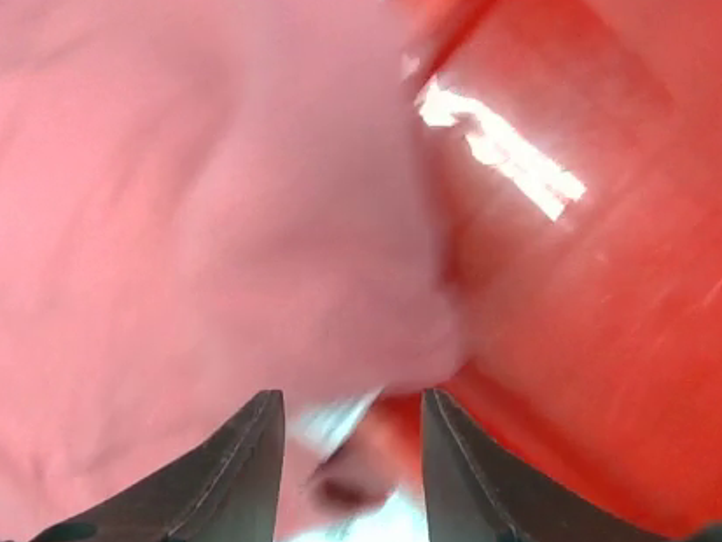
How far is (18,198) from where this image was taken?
0.29 meters

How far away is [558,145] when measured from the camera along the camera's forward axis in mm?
271

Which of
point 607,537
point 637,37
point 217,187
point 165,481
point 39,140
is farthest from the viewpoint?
point 39,140

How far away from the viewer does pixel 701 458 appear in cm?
29.1

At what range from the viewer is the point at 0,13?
27.9 cm

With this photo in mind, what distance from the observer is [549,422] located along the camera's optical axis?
29.2 centimetres

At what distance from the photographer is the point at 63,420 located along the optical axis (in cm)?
31.2

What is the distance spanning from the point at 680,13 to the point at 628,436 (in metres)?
0.17

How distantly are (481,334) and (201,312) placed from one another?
12.6 cm

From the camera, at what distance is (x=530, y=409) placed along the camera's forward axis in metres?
0.29

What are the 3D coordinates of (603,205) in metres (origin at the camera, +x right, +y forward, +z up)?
(0.096, 0.274, 0.026)

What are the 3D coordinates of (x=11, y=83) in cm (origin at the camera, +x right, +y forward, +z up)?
(-14.3, 28.4, 7.7)

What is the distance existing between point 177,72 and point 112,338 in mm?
117

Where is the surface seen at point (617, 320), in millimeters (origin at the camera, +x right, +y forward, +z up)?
(106, 282, -21)

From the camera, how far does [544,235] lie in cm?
27.8

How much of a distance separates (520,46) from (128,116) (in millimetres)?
158

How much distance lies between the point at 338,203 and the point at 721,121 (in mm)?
159

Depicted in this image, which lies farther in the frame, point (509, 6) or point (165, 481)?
point (509, 6)

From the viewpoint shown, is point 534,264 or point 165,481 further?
point 534,264

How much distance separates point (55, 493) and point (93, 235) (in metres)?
0.13

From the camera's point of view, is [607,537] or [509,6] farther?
[509,6]

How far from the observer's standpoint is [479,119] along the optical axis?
272 millimetres

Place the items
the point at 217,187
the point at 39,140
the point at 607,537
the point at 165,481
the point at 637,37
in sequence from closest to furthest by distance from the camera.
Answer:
the point at 607,537 → the point at 165,481 → the point at 217,187 → the point at 637,37 → the point at 39,140
